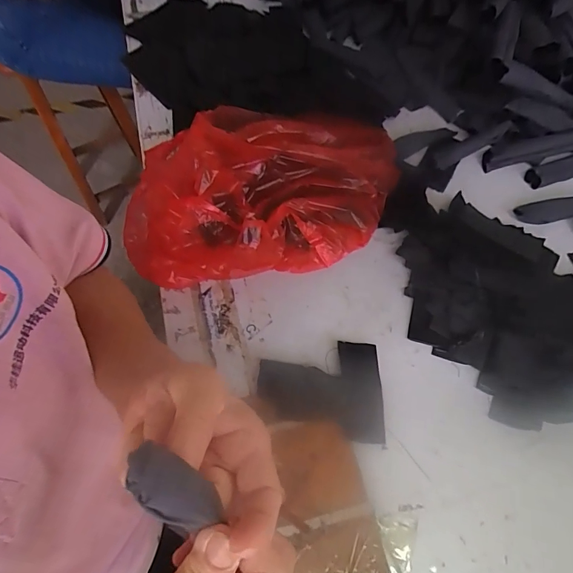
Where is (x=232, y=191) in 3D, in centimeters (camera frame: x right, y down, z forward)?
(-7.0, -12.4, 51.3)

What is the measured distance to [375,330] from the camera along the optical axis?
508 mm

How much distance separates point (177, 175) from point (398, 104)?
0.426m

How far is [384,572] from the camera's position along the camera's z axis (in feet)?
1.280

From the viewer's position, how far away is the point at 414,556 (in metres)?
0.400

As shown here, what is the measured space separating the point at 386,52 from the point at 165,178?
0.516 meters

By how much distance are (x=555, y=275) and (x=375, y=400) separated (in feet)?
1.014

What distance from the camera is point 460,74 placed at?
0.678 m

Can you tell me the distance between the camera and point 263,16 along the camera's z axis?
0.767 meters

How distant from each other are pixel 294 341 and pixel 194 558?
0.335 metres

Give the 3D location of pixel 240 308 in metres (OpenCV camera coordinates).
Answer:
(-0.060, 0.029, 0.515)

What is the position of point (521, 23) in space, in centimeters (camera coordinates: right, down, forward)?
(35.7, -39.9, 59.9)

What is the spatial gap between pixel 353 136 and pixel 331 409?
1.221 feet

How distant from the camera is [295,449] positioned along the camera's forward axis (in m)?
0.437

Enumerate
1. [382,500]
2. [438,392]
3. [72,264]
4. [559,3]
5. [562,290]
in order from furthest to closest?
[559,3]
[562,290]
[438,392]
[382,500]
[72,264]

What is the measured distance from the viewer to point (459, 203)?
57.7 cm

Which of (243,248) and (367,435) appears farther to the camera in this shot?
(243,248)

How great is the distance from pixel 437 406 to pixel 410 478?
88 millimetres

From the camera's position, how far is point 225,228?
0.525 meters

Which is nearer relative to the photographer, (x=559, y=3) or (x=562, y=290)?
(x=562, y=290)

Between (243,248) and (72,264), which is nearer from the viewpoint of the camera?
(72,264)

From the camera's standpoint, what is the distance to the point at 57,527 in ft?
0.867

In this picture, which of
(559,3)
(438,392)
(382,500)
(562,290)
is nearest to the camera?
(382,500)
